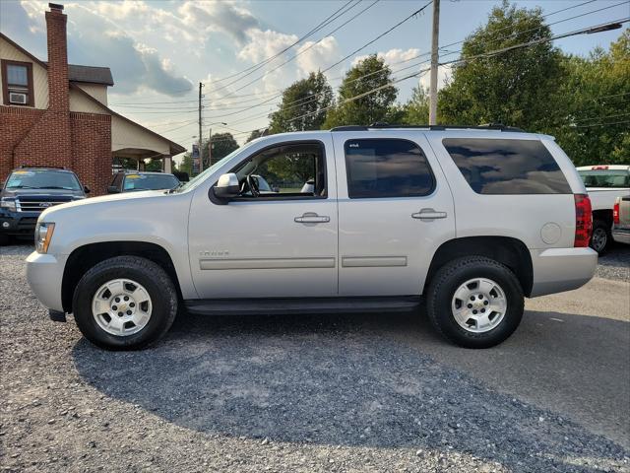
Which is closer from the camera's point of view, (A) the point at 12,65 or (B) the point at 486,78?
(B) the point at 486,78

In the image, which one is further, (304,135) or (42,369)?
(304,135)

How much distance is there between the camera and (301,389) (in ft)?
10.9

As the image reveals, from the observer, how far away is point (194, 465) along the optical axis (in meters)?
2.44

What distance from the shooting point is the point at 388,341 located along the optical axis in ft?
14.3

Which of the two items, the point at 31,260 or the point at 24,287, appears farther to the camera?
the point at 24,287

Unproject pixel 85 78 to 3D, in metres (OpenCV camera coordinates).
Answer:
(-13.71, -9.43, 26.97)

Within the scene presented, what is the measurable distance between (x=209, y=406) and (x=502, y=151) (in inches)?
134

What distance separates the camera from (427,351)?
4.14 meters

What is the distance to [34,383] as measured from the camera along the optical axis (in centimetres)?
336

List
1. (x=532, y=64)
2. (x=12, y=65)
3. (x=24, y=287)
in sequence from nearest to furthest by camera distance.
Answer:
(x=24, y=287), (x=532, y=64), (x=12, y=65)

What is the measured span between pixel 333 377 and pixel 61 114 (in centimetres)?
2060

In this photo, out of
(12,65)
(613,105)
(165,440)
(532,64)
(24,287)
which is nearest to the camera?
(165,440)

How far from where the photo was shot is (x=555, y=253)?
4195 mm

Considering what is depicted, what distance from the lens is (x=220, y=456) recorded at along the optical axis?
8.26 feet

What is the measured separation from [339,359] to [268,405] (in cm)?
97

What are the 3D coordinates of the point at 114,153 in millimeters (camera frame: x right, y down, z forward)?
(-10753, -4465, 24266)

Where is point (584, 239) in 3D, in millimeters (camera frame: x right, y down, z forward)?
(2520, 32, 4230)

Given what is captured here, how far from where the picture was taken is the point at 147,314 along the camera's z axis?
158 inches

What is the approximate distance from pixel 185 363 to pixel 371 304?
1704mm

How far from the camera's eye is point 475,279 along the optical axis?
4.16 meters

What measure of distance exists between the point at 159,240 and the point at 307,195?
54.4 inches

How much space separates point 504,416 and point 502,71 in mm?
15579
